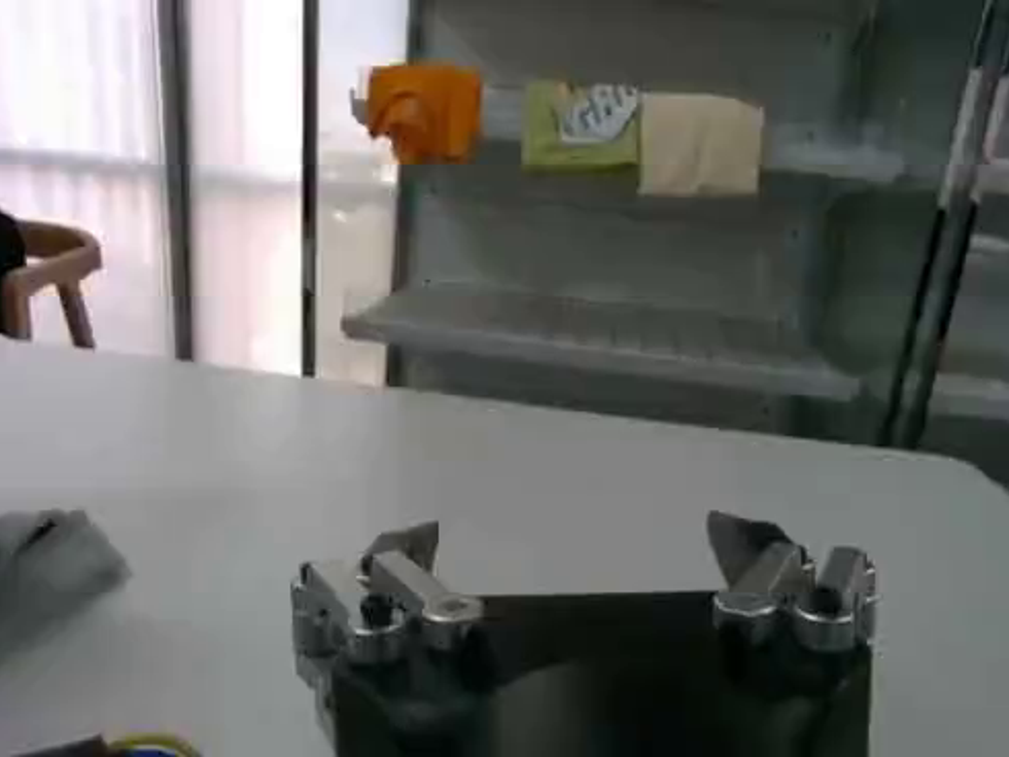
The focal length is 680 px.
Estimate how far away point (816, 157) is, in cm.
108.6
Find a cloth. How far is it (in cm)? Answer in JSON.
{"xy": [703, 130], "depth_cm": 107.5}
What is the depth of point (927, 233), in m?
1.005
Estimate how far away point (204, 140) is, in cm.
176.7
